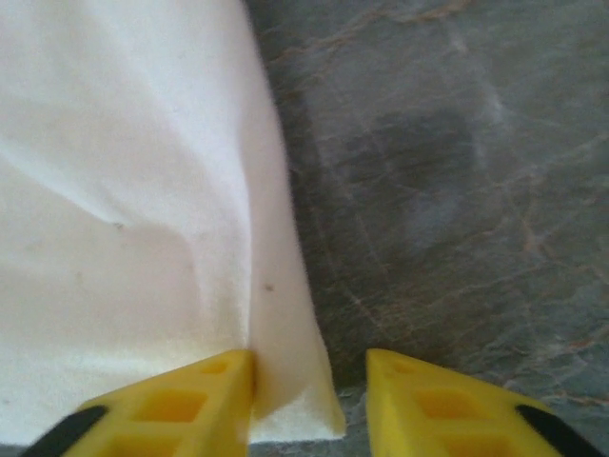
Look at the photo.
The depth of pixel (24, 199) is 10.9 centimetres.
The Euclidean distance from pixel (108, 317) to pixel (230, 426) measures 5.6 centimetres.
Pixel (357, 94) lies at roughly 8.3 centimetres from the camera.
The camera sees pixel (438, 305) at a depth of 8.6 centimetres.
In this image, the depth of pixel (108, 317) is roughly 10.5 centimetres.
